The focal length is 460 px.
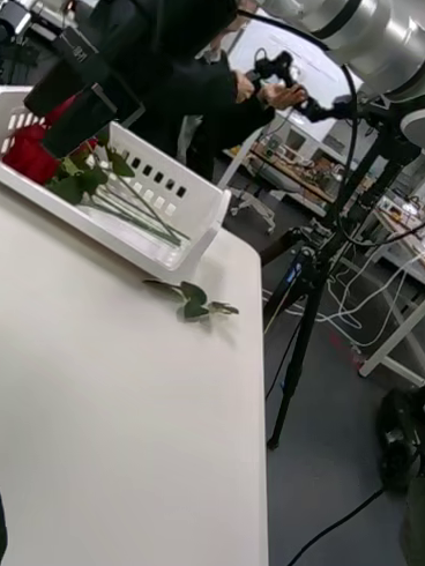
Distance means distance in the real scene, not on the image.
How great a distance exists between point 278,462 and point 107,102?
167.0cm

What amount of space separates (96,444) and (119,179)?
0.576m

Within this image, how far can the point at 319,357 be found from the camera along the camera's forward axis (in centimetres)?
269.5

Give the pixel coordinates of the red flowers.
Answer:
(38,156)

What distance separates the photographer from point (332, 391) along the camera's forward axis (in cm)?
243.7

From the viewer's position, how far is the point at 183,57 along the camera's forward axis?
0.380 metres

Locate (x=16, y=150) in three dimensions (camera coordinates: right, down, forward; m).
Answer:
(-0.282, -0.191, 0.640)

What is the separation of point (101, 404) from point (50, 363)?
0.207 feet

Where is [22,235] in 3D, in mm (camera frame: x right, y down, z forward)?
(-244, -62, 576)

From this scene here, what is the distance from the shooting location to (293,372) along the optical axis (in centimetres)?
156.0

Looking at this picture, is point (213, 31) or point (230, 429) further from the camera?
point (230, 429)

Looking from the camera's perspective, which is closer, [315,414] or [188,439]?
[188,439]

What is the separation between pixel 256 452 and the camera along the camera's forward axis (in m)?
0.497

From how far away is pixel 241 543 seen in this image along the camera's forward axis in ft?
1.287

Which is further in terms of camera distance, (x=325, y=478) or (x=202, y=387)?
(x=325, y=478)

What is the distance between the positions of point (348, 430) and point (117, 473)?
2064mm

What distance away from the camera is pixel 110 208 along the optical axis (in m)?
0.768

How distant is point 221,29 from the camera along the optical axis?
0.378 metres
